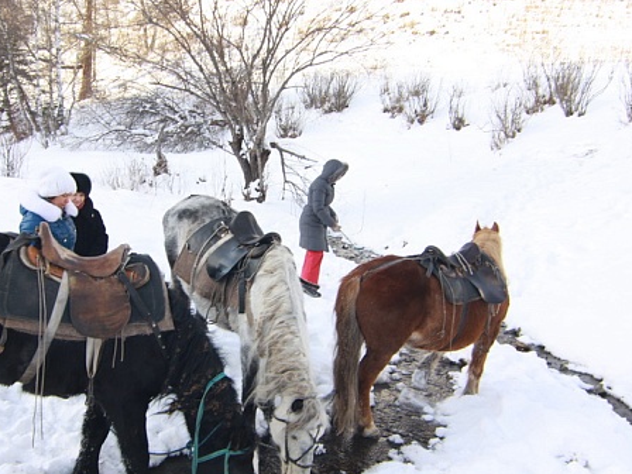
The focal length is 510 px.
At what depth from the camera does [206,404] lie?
8.05 feet

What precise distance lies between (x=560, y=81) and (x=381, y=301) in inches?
422

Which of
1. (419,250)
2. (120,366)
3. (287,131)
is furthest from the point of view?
(287,131)

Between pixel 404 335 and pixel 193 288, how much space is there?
1594mm

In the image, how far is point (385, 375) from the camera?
4341mm

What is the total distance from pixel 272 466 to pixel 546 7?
20359 millimetres

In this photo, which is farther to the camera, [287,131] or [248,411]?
[287,131]

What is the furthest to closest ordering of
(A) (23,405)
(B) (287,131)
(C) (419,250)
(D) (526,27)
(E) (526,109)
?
(D) (526,27) → (B) (287,131) → (E) (526,109) → (C) (419,250) → (A) (23,405)

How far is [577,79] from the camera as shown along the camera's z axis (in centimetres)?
1173

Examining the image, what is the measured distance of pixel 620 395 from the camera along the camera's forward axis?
4.23 m

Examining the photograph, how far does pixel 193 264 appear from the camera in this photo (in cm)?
399

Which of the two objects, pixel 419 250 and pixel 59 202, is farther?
pixel 419 250

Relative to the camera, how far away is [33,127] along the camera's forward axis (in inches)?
663

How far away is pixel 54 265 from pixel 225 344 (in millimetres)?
2122

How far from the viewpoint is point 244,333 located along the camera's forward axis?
3.31 m

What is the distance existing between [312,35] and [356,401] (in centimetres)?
719

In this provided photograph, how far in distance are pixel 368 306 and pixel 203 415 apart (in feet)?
4.31

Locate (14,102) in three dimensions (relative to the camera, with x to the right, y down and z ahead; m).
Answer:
(-11.12, -4.98, 17.82)

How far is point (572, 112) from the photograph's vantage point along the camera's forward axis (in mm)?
11695

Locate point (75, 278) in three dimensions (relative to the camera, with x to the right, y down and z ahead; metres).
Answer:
(-1.18, 0.20, 2.38)

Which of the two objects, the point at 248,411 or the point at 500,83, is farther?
the point at 500,83

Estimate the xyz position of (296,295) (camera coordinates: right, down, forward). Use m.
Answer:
(-0.13, 0.37, 3.19)

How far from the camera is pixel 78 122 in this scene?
17.1 meters
